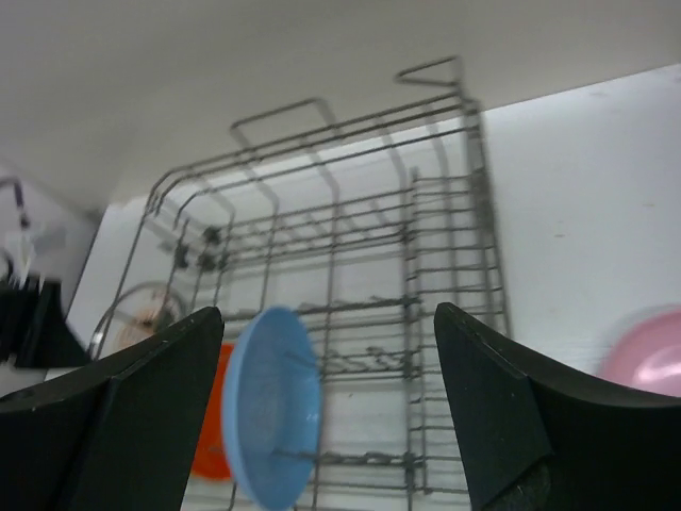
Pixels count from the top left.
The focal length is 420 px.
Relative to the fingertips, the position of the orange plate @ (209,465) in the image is lower.
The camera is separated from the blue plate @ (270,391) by 420mm.
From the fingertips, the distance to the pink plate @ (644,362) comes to 433mm.
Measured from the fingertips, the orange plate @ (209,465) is 383mm away.
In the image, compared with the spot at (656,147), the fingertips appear lower.
